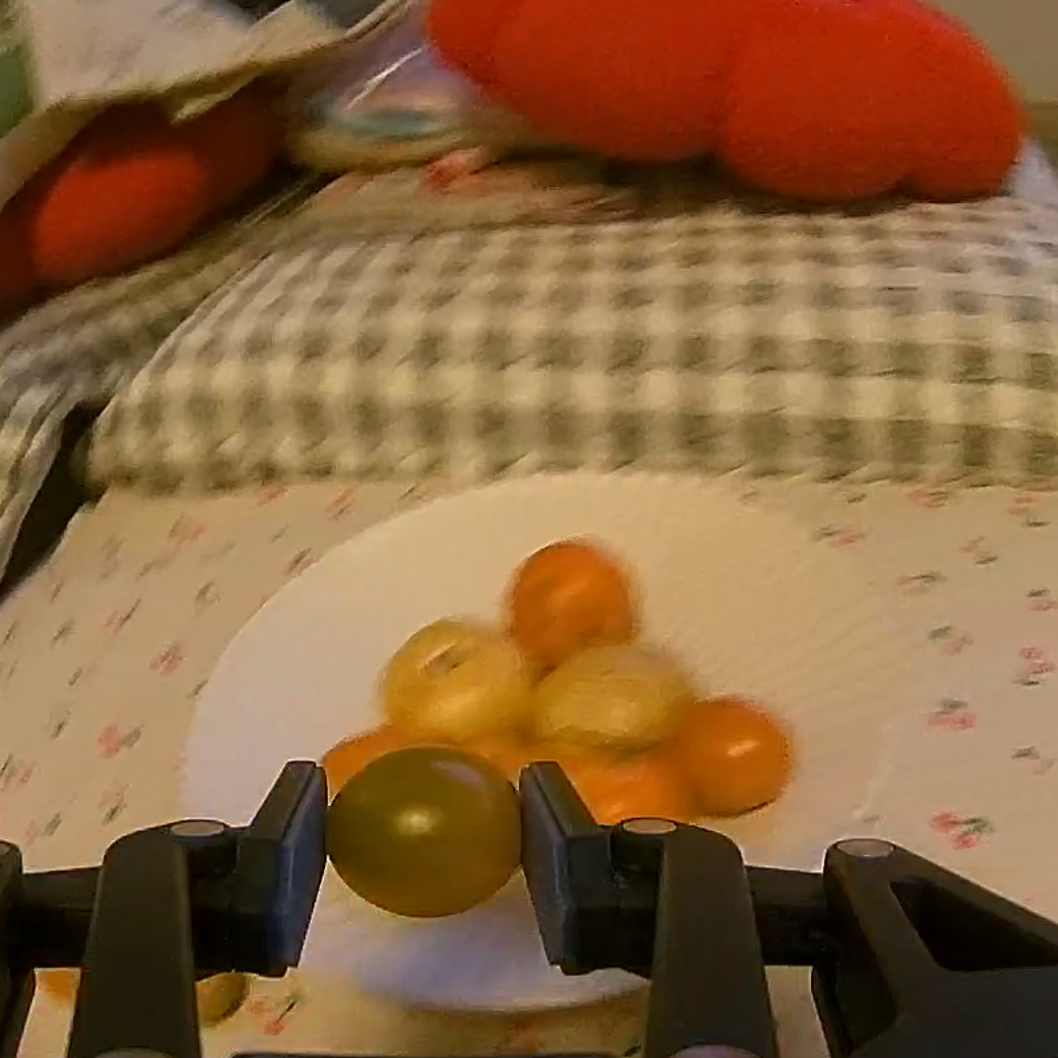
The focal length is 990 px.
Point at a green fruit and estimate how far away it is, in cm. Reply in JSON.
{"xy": [425, 831], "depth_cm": 13.2}
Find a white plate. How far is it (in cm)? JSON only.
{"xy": [763, 609], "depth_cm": 30.0}
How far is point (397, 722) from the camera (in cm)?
29.3
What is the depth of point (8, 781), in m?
0.36
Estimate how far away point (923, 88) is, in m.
0.42
